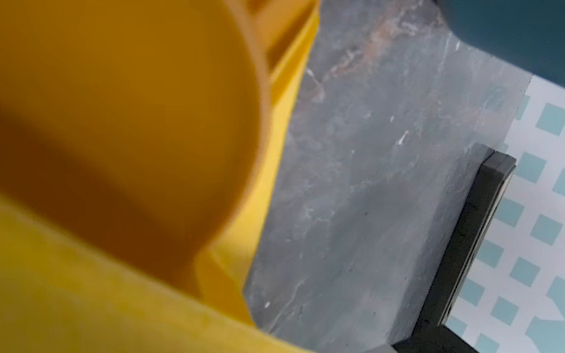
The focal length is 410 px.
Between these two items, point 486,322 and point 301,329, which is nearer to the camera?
point 301,329

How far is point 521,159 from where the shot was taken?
0.49 meters

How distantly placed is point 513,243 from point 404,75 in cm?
47.2

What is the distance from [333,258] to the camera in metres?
0.15

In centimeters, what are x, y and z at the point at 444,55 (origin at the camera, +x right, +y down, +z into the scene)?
(6.4, -4.4, 16.0)

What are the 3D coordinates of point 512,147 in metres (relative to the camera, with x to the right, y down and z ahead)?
(0.300, -0.036, 0.501)

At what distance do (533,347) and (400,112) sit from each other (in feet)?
1.70

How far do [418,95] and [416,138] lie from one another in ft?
0.07

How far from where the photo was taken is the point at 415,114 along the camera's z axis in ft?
0.52

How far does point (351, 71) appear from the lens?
0.11 metres

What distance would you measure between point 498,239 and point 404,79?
0.47m

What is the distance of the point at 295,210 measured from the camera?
0.362ft

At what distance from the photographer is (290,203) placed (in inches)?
4.20

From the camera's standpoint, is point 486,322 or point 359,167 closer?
point 359,167

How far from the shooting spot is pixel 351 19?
97 mm

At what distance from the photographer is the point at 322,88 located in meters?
0.10

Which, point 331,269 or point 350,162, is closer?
point 350,162
